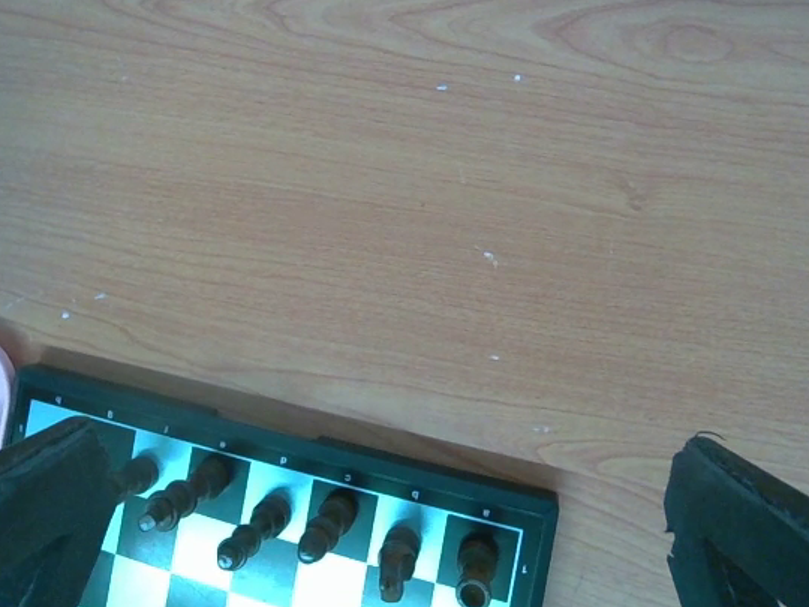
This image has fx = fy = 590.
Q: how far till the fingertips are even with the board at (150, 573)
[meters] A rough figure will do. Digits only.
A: 0.12
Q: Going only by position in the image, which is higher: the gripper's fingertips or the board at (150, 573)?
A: the gripper's fingertips
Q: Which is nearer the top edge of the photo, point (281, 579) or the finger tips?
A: the finger tips
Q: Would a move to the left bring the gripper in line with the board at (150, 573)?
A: yes
